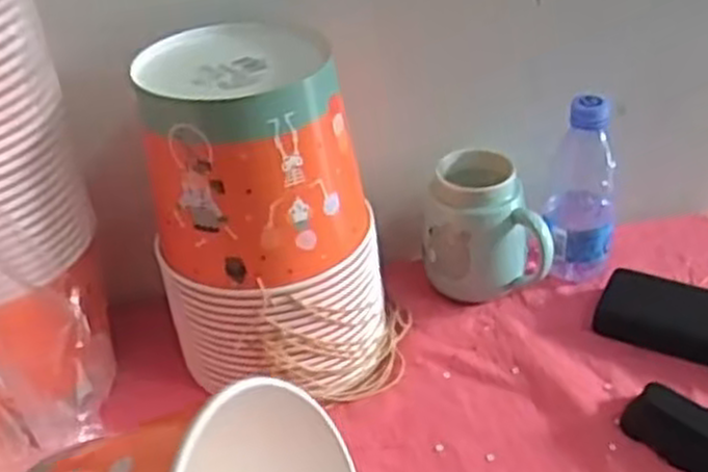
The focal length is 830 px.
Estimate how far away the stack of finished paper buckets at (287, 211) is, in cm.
60.7
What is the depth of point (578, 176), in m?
0.684
